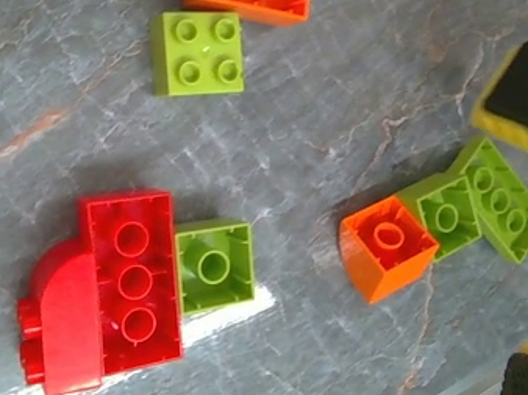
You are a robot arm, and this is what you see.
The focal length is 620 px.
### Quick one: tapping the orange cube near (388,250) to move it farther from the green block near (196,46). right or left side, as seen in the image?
left

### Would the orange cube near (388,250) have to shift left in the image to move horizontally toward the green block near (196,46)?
yes

